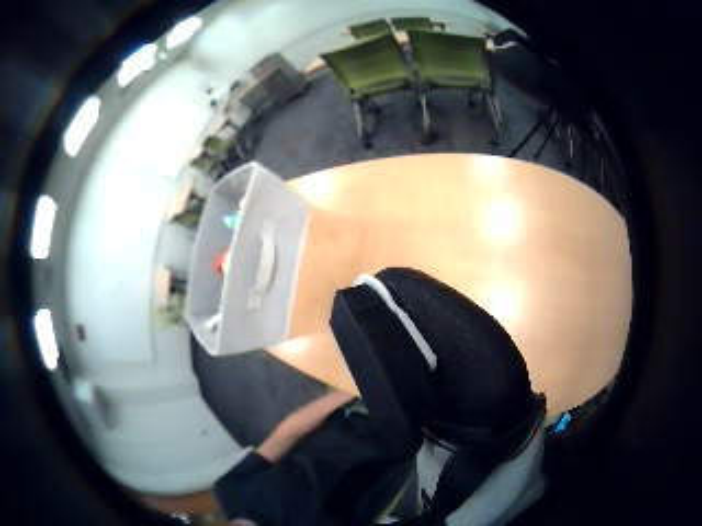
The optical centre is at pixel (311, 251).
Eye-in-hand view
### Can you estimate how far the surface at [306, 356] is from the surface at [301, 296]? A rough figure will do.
5 inches

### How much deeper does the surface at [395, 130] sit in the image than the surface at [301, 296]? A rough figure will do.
Close to 31 inches.

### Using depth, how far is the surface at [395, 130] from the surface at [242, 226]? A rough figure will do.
Approximately 62 inches.

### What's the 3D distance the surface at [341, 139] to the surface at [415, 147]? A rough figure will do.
Roughly 29 inches in a straight line.

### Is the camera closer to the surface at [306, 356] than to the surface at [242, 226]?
no

